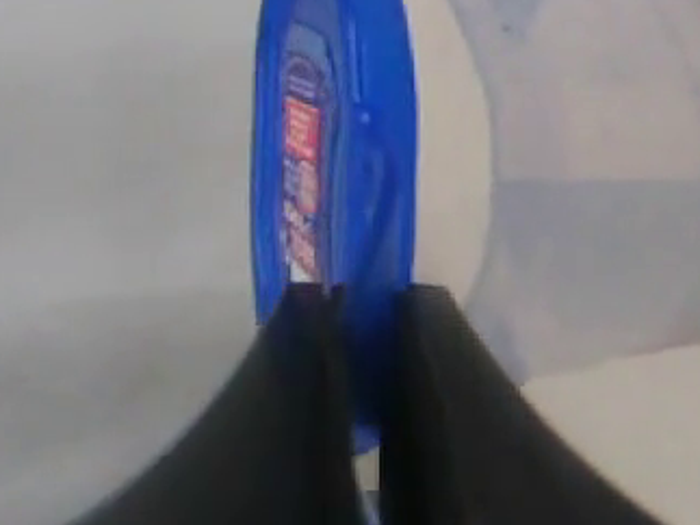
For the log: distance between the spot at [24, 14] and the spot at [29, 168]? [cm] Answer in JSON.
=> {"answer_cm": 7.9}
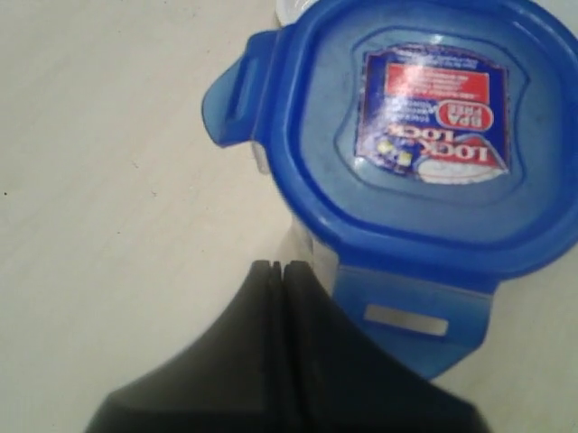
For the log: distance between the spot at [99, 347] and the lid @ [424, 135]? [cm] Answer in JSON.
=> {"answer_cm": 23.2}
